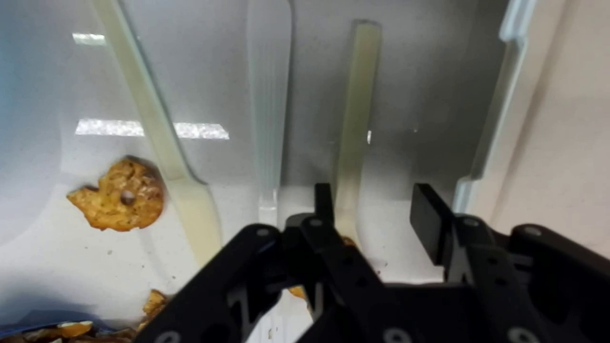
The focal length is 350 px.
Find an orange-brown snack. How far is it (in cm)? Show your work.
Pixel: (119, 207)
Opposite edges: (104, 175), (138, 227)
Apparent span = √((138 − 104)² + (227 − 175)²) = 62 px
Physical span ≈ 2.8 cm
Distance from the camera = focal length × physical span ÷ apparent span = 350 × 2.8 ÷ 62 = 15.8 cm
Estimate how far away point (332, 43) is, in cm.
14.3
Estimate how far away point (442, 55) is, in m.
0.15
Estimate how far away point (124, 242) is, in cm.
17.4
